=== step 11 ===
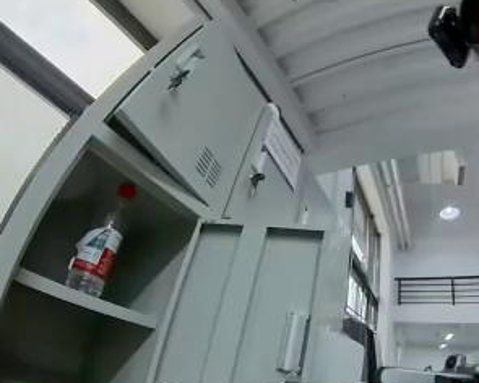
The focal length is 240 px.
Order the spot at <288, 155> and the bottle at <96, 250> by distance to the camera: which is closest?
Looking at the spot at <288, 155> and the bottle at <96, 250>, what sits nearer the lens is the bottle at <96, 250>.
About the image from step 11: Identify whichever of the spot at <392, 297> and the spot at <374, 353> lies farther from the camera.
Between the spot at <392, 297> and the spot at <374, 353>, the object deeper in the scene is the spot at <392, 297>.
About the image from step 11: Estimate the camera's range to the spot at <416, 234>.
The distance from the camera to the spot at <416, 234> comes out to 5.49 m.
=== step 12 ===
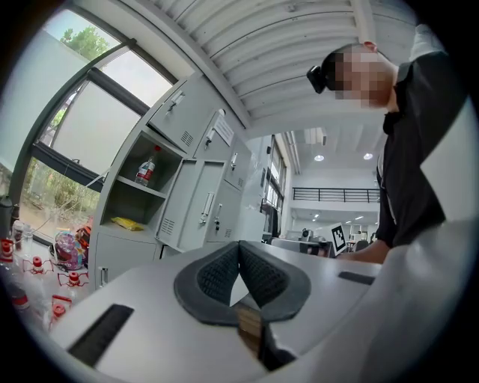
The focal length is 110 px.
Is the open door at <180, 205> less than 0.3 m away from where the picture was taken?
no
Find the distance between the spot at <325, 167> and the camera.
The depth of the spot at <325, 167> is 5.36 m.
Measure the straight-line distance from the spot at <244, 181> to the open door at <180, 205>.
The estimated distance from the open door at <180, 205> to the spot at <244, 181> is 0.70 m.
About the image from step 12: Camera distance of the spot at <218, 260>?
The distance from the camera to the spot at <218, 260> is 0.08 m.
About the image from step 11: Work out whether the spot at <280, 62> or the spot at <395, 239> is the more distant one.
Measured from the camera, the farther of the spot at <280, 62> and the spot at <395, 239> is the spot at <395, 239>.
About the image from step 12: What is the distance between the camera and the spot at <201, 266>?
From the lens, the spot at <201, 266> is about 0.06 m away.
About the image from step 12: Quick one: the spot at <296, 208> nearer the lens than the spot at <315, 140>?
no
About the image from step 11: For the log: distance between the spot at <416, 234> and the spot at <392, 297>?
In the real scene, the spot at <416, 234> and the spot at <392, 297> are separated by 1.94 m, point to point.
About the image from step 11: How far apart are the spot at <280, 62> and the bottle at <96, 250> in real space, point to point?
As the crow flies, the spot at <280, 62> to the bottle at <96, 250> is 1.78 m.
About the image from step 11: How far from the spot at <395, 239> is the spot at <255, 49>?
Measured in 3D, the distance from the spot at <255, 49> to the spot at <395, 239> is 6.23 m.
